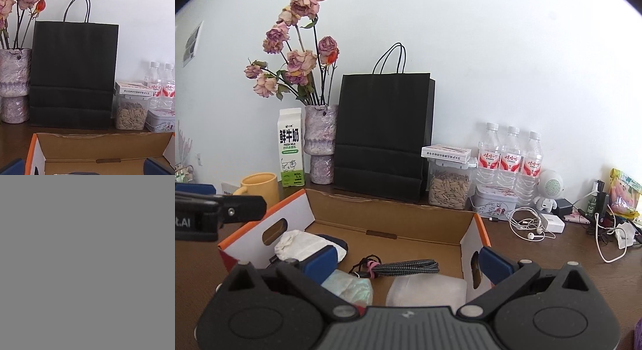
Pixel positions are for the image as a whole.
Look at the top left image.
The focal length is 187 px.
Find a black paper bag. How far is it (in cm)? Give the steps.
Position in the image: (73, 74)
Opposite edges: (31, 58), (115, 64)
Span in the image = sqrt((115 - 31)^2 + (64 - 58)^2) = 84 px
Real span ≈ 24.5 cm
Depth = focal length * real span / span in the image = 187 * 24.5 / 84 = 54.5 cm
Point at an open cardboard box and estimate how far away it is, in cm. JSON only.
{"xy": [105, 146], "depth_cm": 40.1}
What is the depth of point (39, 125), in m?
0.58
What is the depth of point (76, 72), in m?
0.54
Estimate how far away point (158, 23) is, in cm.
58.9
